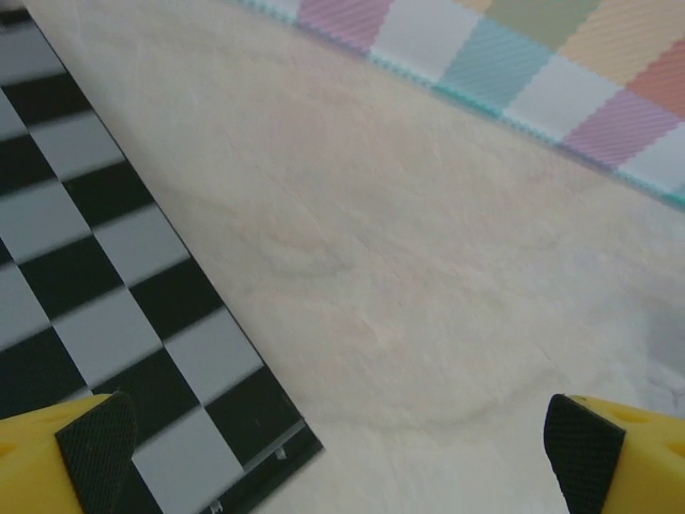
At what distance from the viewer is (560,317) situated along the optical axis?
0.386 meters

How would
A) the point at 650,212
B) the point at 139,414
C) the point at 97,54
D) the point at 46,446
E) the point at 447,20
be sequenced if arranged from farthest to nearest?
the point at 650,212, the point at 447,20, the point at 97,54, the point at 139,414, the point at 46,446

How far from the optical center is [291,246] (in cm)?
32.8

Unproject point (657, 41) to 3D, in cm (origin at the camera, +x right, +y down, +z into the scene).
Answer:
(30.5, -20.6, 39.5)

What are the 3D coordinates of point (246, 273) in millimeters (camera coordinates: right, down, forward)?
(-65, 11, 306)

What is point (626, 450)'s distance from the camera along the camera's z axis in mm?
68

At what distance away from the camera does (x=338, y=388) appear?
0.293m

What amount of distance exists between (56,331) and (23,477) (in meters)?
0.185

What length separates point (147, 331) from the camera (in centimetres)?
23.2

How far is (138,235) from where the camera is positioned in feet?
0.828

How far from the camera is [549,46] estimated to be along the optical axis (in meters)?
0.420

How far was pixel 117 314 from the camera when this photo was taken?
0.230m

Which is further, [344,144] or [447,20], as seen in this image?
[447,20]

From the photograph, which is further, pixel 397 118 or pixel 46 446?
pixel 397 118

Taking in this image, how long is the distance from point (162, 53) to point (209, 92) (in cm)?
5.6

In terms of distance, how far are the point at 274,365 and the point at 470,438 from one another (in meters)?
0.155

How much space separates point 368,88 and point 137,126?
228 mm
